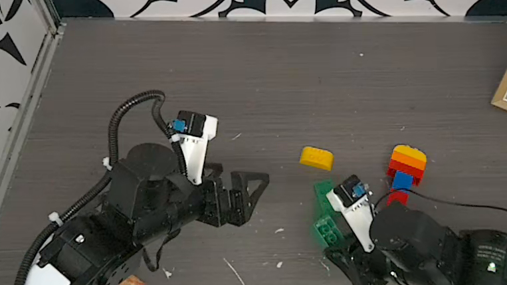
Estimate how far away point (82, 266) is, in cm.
51.6
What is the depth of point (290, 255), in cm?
87.7
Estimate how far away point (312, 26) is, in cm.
126.2
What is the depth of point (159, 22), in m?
1.231
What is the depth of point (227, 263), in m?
0.869
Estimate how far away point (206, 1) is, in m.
1.230
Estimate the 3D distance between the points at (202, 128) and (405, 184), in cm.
46.7
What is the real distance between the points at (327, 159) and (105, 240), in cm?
53.0
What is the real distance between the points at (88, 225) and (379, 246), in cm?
32.5
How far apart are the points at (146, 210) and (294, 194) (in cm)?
44.0
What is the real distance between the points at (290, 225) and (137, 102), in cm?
49.1
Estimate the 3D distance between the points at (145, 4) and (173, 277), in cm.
65.6
